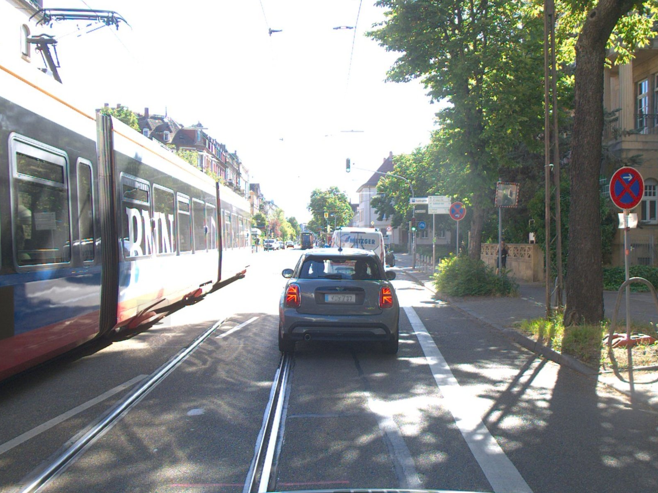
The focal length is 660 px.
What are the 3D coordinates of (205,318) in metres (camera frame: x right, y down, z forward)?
(-2.50, 1.39, 13.56)

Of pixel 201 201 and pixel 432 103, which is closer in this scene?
pixel 201 201

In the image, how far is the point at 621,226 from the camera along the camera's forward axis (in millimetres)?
26761

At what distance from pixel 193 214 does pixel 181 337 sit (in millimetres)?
5594

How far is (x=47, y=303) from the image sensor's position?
704 cm

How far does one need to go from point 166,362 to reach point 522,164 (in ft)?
59.1

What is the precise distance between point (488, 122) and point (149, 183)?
1140 cm

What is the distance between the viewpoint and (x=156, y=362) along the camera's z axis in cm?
864

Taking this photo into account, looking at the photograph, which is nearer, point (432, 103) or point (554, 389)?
point (554, 389)

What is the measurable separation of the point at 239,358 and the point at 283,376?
3.74 feet

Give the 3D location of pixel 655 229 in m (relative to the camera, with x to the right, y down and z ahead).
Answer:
(13.36, -0.67, 26.77)

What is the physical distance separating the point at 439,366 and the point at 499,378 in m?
0.88

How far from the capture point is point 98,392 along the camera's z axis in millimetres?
6911

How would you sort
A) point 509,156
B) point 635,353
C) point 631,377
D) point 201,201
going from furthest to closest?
point 509,156
point 201,201
point 635,353
point 631,377

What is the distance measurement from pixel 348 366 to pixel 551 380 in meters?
2.47

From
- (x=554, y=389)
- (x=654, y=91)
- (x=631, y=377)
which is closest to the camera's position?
(x=554, y=389)

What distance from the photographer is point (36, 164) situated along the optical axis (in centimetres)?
683

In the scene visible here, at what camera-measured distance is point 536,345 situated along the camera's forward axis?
34.8 ft

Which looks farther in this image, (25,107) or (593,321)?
(593,321)

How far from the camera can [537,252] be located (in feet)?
83.0

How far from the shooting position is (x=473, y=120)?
64.6 ft

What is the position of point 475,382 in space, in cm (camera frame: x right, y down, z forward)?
(168, 149, 756)

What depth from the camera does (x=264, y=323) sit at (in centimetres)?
1262
